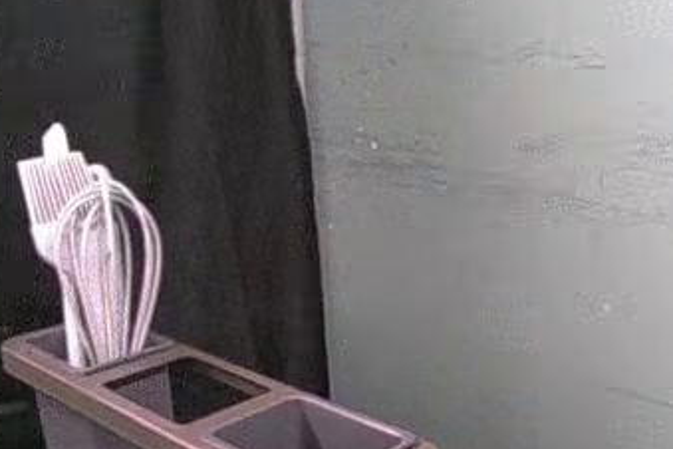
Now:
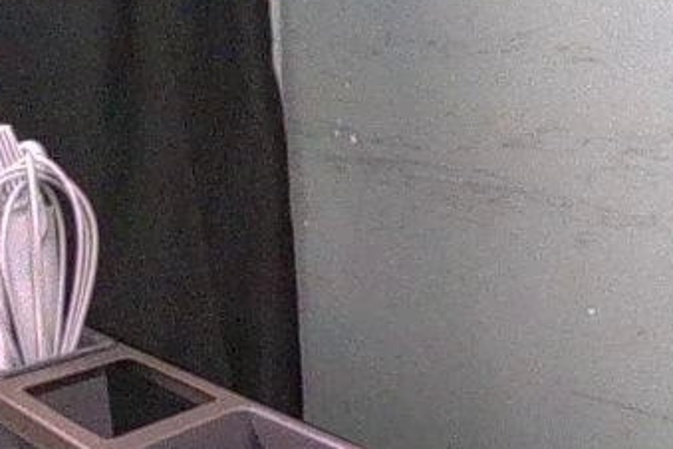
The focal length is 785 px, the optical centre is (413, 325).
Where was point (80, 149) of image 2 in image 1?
[116, 160]
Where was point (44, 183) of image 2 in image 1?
[115, 204]
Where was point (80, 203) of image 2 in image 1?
[146, 220]
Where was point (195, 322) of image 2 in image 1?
[226, 323]
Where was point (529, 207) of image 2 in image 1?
[544, 207]
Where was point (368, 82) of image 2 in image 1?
[388, 90]
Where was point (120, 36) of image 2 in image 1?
[151, 53]
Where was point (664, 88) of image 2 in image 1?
[670, 92]
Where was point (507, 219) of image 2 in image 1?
[523, 219]
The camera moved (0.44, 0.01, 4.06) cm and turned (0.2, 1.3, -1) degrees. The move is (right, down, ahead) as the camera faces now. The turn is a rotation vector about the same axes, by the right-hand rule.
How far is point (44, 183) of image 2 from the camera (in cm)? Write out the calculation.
In image 1: (115, 204)
Lens distortion: small
With the camera's turn undone = (115, 204) rotated by (-0.2, -1.3, 1) degrees = (97, 200)
Disparity in x = 97 − 44 = 53 px
Pixels from centre = 97 − 413 = -316 px
Depth = (focal length × move right − pixels from centre × move ahead) / disparity = (785 × 0.44 − (-316) × 4.06) / 53 = (345.4 − (-1282.96)) / 53 = 1628.36 / 53 = 30.7 cm
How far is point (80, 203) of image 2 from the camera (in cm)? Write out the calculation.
In image 1: (146, 220)
Lens distortion: small
With the camera's turn undone = (146, 220) rotated by (-0.2, -1.3, 1) degrees = (128, 217)
Disparity in x = 128 − 80 = 48 px
Pixels from centre = 128 − 413 = -285 px
Depth = (focal length × move right − pixels from centre × move ahead) / disparity = (785 × 0.44 − (-285) × 4.06) / 48 = (345.4 − (-1157.1)) / 48 = 1502.5 / 48 = 31.3 cm
